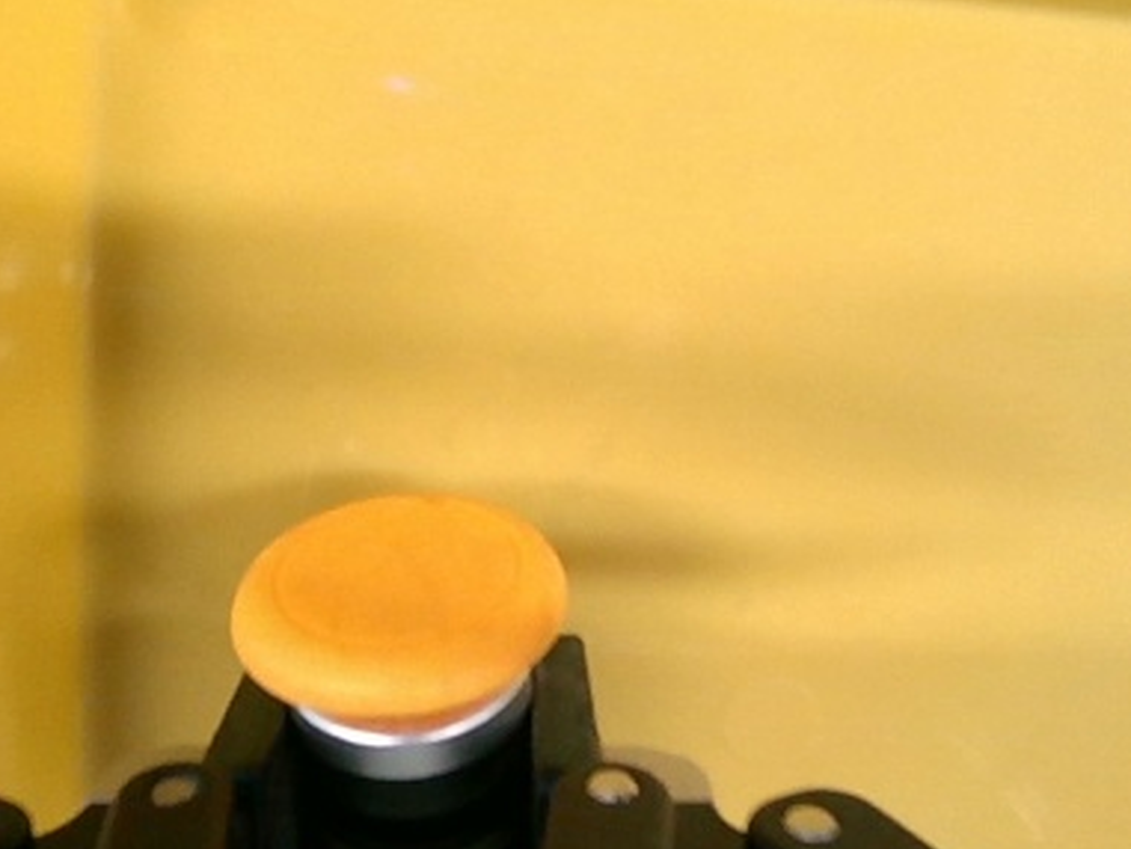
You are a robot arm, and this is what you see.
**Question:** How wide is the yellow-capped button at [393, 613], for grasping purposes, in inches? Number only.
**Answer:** 1.5

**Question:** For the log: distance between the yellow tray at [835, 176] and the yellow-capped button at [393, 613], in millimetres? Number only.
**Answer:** 89

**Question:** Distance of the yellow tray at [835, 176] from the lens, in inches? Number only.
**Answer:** 6.5

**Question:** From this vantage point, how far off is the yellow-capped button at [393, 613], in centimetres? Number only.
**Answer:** 12.8

